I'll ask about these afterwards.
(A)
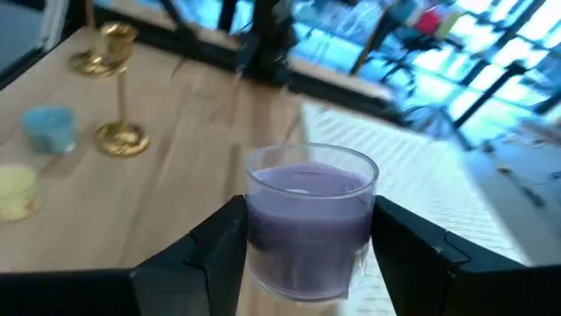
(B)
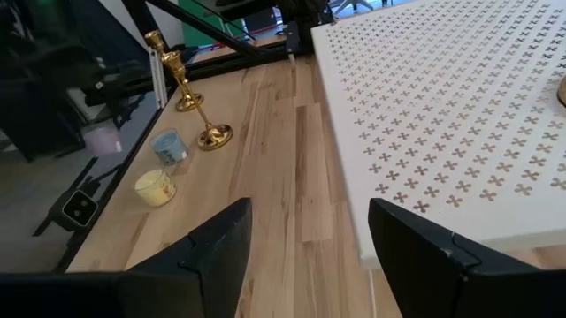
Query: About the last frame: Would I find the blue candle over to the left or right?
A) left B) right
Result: A)
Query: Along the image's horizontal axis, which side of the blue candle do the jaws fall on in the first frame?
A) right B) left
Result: A)
